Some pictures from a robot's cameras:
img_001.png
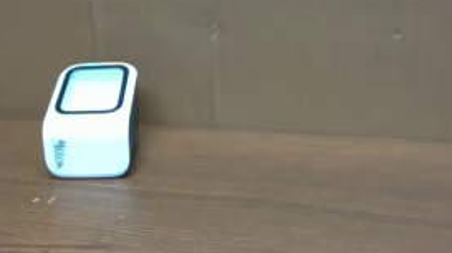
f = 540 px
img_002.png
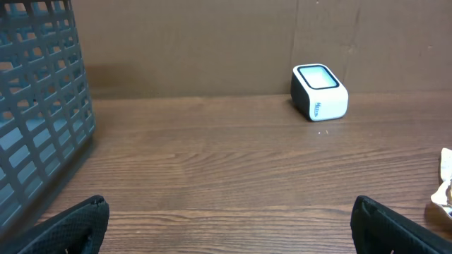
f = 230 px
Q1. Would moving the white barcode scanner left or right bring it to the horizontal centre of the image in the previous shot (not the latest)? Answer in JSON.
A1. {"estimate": "right"}

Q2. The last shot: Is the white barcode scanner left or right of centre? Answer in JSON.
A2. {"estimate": "right"}

